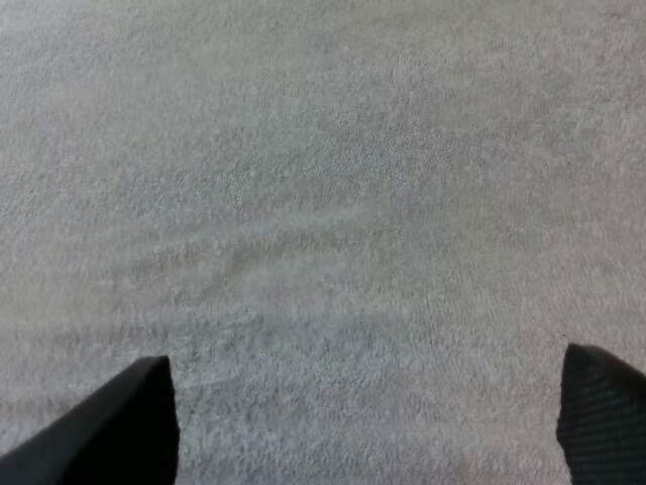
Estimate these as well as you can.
Question: Is point column 394, row 248 more distant from the camera than 0.5 m?
A: No
B: Yes
Answer: A

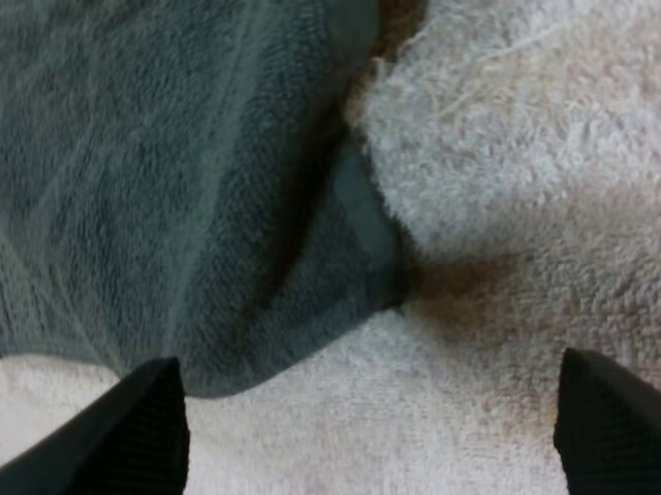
Question: Is point column 409, row 30 more distant from the camera than 0.36 m?
A: No
B: Yes
Answer: A

